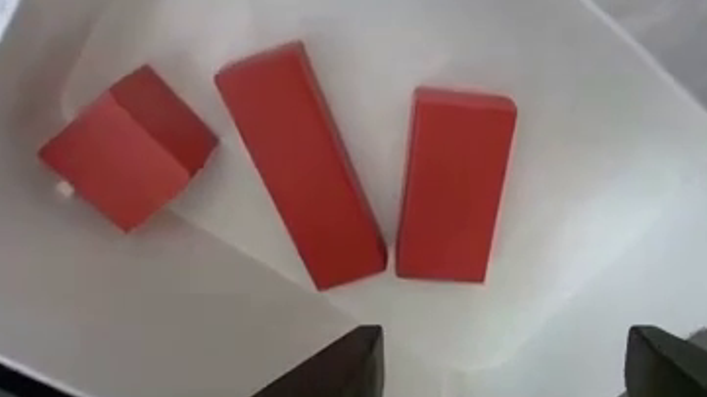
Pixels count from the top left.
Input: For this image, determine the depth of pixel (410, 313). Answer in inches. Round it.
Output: It's roughly 9 in from the lens.
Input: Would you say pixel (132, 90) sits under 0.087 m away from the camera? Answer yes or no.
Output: no
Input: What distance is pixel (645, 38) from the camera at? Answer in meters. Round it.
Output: Estimated at 0.19 m.
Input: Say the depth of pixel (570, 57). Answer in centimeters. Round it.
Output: Estimated at 19 cm.
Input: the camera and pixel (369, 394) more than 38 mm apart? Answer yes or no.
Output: yes
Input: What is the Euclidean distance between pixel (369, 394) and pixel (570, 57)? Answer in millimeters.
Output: That's roughly 141 mm.
